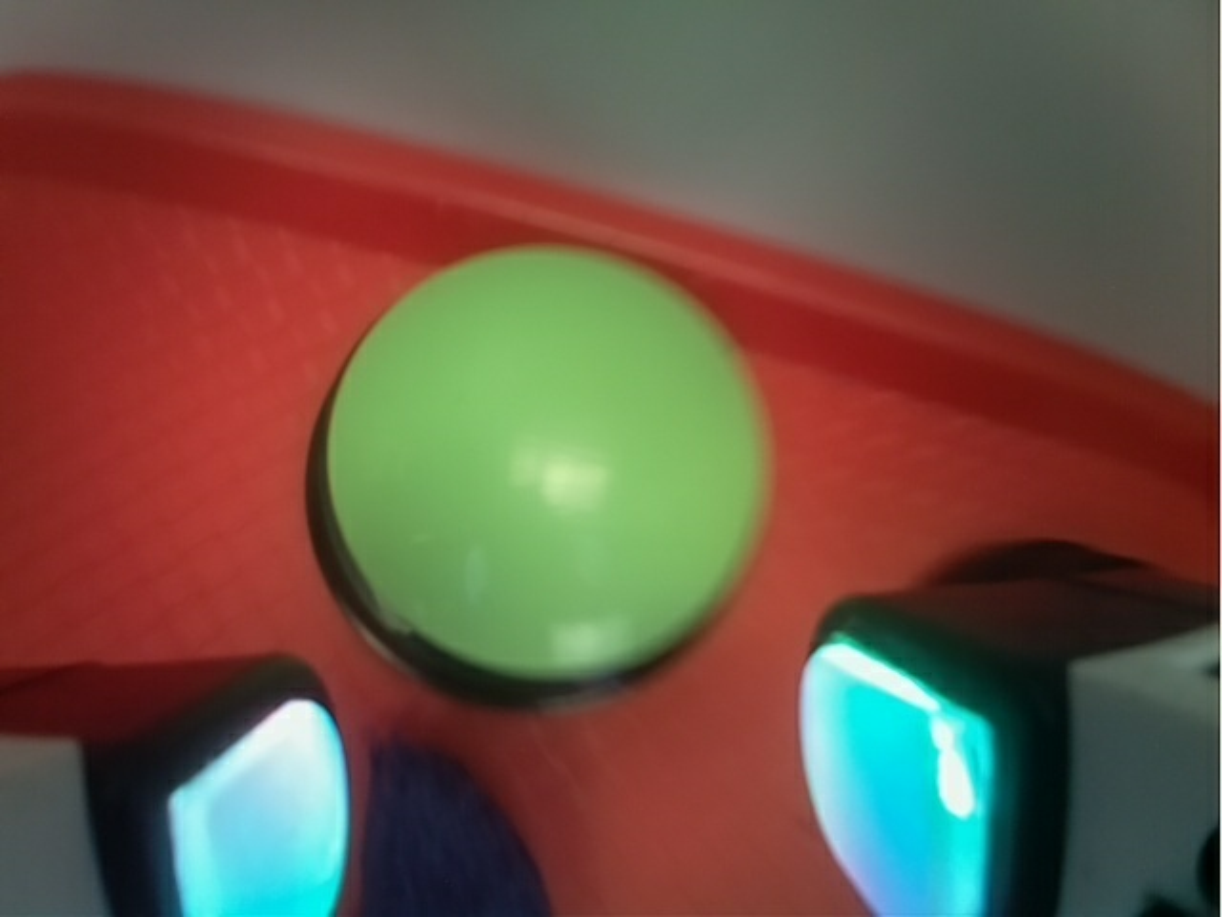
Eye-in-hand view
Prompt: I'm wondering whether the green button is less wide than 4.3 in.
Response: Yes

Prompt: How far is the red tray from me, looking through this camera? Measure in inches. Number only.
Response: 5.2

